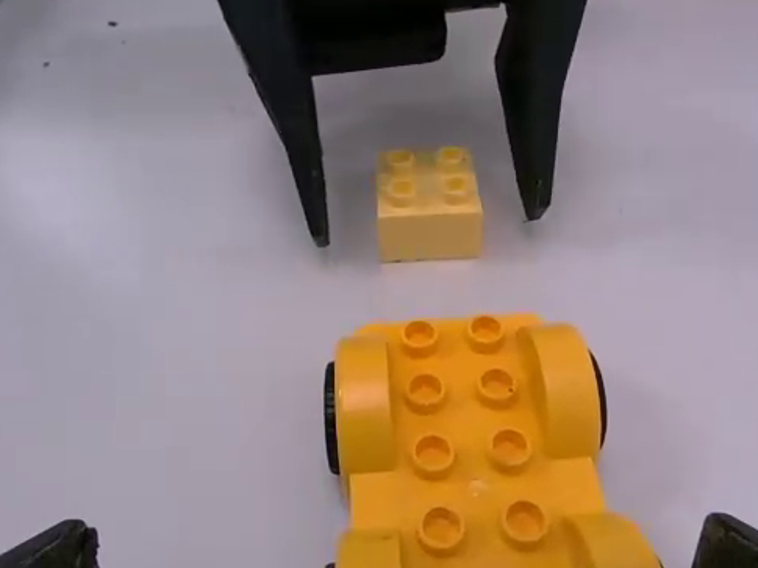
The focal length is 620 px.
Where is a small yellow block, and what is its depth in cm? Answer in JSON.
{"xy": [430, 218], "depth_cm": 18.5}
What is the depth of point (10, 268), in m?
0.20
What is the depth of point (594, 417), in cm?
12.8
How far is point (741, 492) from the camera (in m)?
0.14
